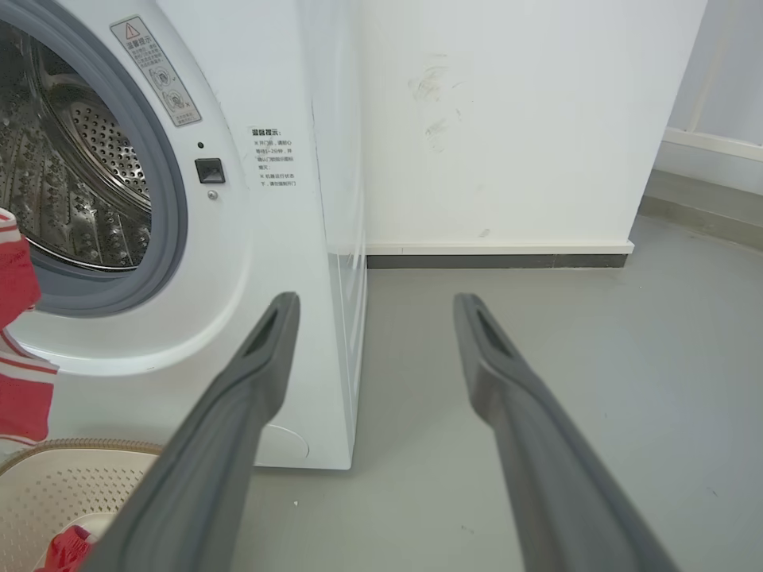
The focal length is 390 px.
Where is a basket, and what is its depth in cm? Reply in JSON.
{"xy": [63, 485], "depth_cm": 52.3}
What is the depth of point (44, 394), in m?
0.291
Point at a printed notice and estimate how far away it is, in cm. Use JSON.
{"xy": [271, 144], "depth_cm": 31.1}
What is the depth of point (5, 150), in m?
0.599
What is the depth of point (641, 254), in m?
1.068
